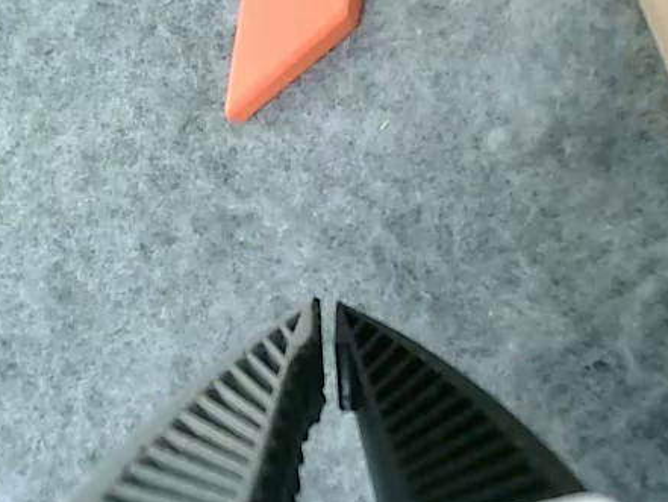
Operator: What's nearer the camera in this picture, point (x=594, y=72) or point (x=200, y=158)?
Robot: point (x=594, y=72)
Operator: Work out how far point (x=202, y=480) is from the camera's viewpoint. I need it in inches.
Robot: 3.7 in
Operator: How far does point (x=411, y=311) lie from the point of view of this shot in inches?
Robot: 5.6 in
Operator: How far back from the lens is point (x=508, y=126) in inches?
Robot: 5.3 in
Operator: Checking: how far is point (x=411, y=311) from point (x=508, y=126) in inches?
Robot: 1.7 in
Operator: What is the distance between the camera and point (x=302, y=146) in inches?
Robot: 5.9 in
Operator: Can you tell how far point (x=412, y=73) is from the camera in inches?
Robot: 5.6 in
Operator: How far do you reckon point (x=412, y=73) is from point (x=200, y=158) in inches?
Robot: 2.1 in
